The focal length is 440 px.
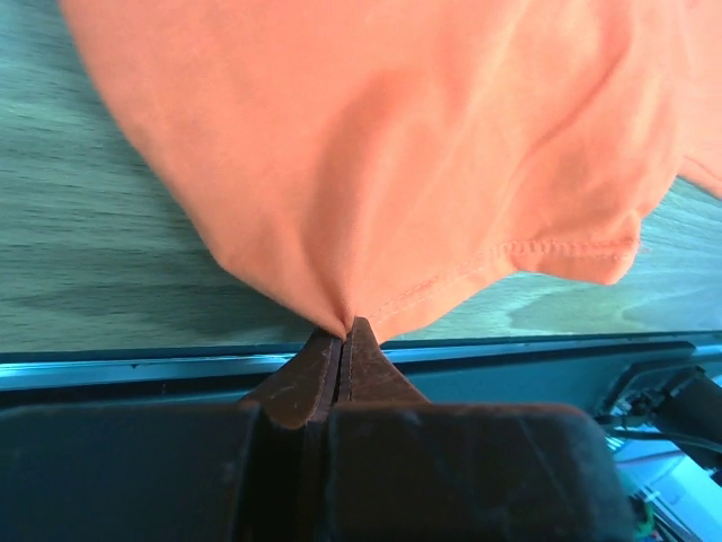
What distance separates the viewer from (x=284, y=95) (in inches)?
4.09

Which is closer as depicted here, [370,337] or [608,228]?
[370,337]

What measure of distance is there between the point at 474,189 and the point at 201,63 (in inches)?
3.70

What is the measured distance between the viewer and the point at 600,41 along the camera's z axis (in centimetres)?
13.9

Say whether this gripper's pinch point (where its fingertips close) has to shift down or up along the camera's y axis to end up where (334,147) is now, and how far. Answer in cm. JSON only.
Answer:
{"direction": "up", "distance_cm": 5.0}

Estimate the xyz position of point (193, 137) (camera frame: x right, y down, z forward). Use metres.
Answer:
(-0.038, -0.031, 0.098)

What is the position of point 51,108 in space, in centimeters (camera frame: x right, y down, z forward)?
(-6.3, -3.4, 8.7)

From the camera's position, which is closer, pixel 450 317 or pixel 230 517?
pixel 230 517

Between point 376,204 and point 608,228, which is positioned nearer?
point 376,204

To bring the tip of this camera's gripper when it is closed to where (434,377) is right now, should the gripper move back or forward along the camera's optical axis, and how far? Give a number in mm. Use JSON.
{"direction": "forward", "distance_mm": 67}

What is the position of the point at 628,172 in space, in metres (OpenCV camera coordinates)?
(0.099, -0.039, 0.163)

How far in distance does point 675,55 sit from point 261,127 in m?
0.15

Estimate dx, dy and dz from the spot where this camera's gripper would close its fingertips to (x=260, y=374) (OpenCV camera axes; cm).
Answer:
(-3.2, 1.9, 1.1)

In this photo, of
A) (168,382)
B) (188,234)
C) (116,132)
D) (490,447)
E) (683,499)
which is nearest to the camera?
(490,447)

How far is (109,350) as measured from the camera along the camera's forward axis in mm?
126

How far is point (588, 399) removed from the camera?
1.111ft

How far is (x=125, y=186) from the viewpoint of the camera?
0.334 feet

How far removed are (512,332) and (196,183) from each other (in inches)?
6.84

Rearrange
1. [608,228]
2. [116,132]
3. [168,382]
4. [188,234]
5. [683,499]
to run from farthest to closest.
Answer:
[683,499]
[608,228]
[168,382]
[188,234]
[116,132]

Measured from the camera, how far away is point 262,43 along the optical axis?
9.5 centimetres

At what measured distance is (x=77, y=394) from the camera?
13.2 centimetres

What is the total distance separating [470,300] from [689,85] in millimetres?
120

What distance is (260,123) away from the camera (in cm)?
10.5

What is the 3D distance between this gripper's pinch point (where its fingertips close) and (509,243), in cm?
7.4

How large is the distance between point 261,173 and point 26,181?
4.9 cm

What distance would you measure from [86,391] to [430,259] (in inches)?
4.66

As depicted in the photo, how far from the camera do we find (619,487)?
31mm
